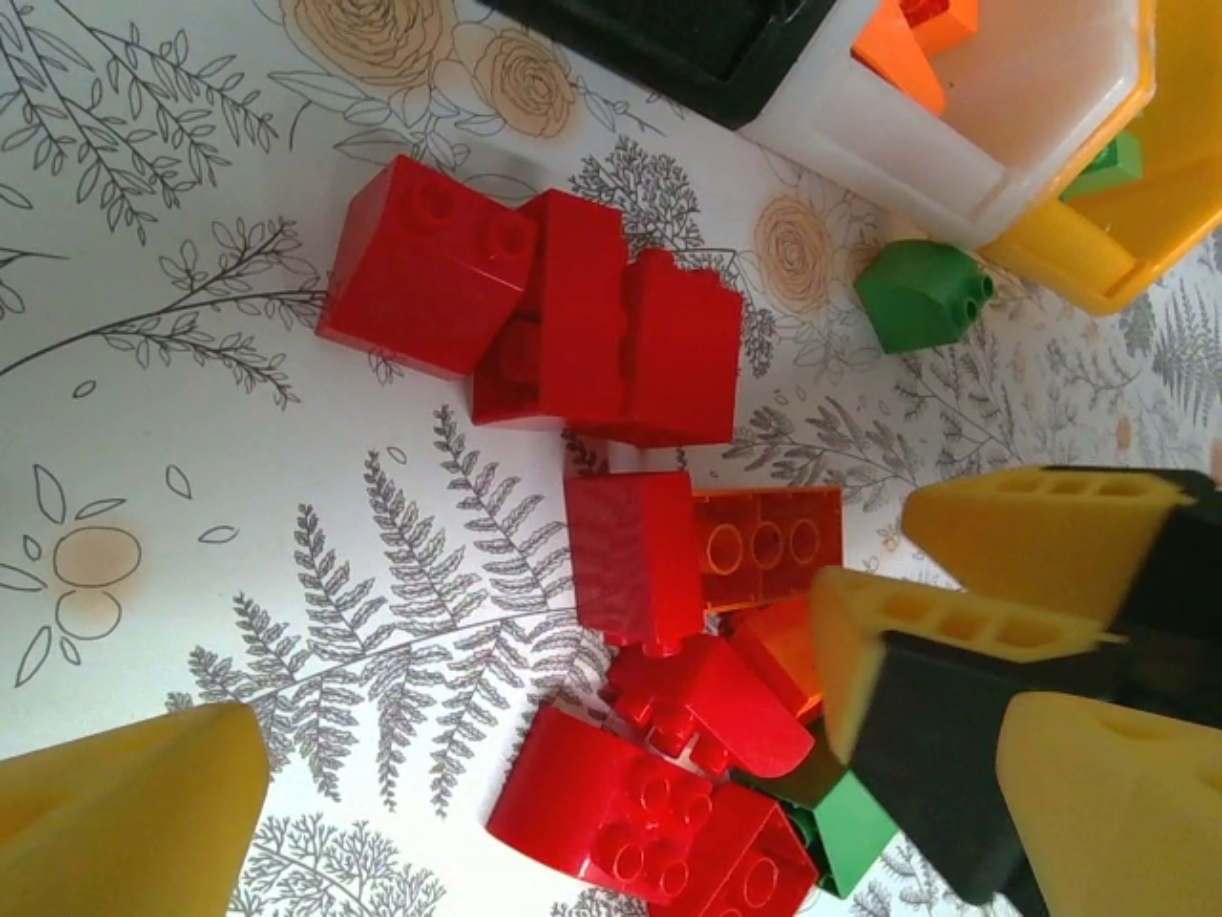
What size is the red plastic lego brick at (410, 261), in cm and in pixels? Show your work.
Actual size ~ 3.8 cm
Endpoints: (342, 239), (520, 299)
Apparent size = sqrt((520 - 342)**2 + (299 - 239)**2) = 188 px
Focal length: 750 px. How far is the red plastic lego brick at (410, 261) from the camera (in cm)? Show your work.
Distance = focal length * actual size / apparent size = 750 * 3.8 / 188 = 15.2 cm
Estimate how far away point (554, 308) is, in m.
0.155
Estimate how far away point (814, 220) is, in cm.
25.7
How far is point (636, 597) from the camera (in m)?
0.172
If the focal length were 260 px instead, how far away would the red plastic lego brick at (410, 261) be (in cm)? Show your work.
Distance = focal length * actual size / apparent size = 260 * 3.8 / 188 = 5.3 cm
